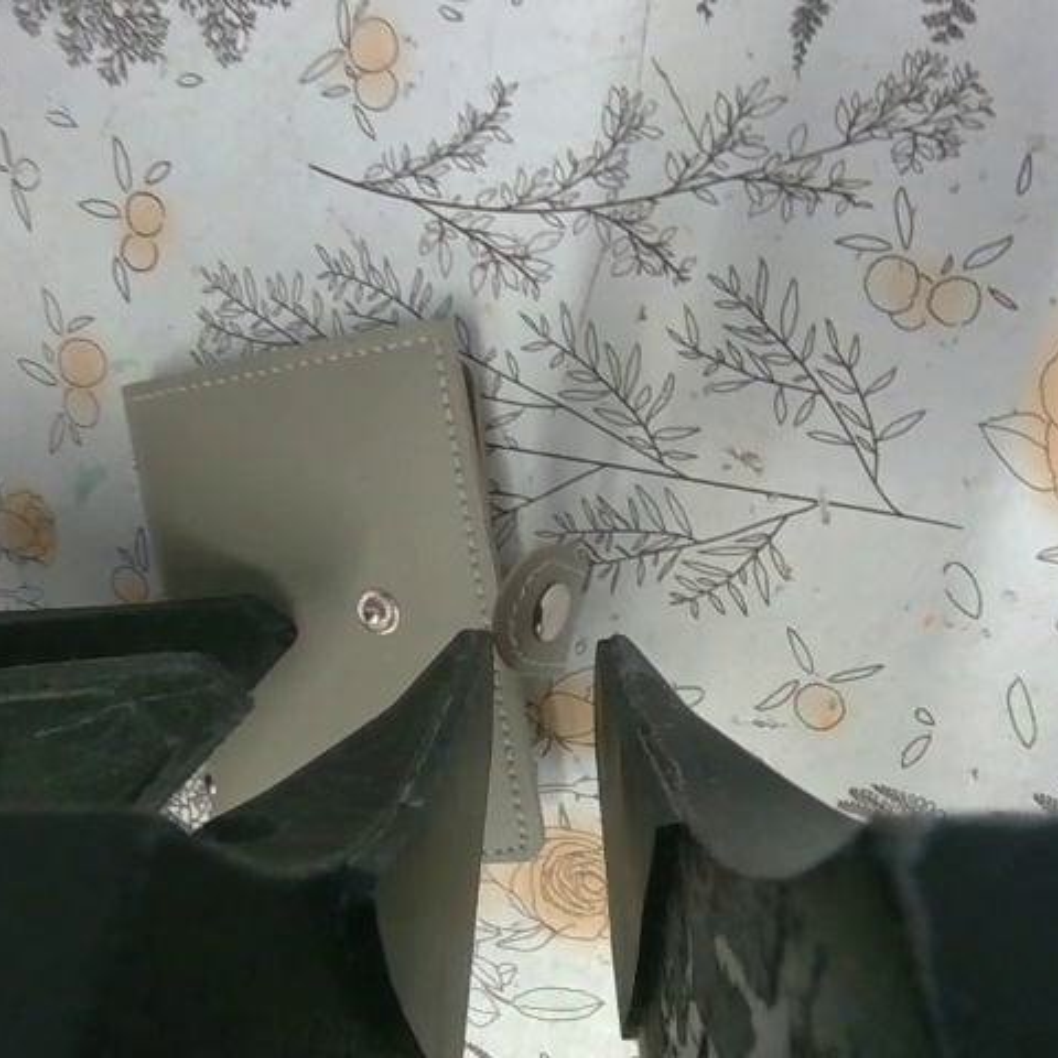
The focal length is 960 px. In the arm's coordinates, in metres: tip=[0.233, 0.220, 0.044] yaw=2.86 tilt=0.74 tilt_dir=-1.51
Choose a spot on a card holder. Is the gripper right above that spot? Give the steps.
Card holder: pixel (307, 446)
Going straight down, the gripper lands at: (604, 597)
Error right in the image ≈ -0.056 m
Error up in the image ≈ 0.029 m
Image right, in the arm's axes = (cos(yaw), sin(yaw)) = (cos(2.86), sin(2.86)) = (-0.961, 0.278)
Image up, in the arm's axes = (-sin(yaw), cos(yaw)) = (-0.278, -0.961)
Move = error right * image right + error up * image up = -0.056 * (-0.961, 0.278) + 0.029 * (-0.278, -0.961) = (0.046, -0.043) m
Goal = tip + move = (0.233, 0.220) + (0.046, -0.043) = (0.279, 0.177) m
Length of the move = sqrt(0.046^2 + (-0.043)^2) = 0.063 m
Lined up (within 0.02 m)? 0.063 >= 0.02, so no
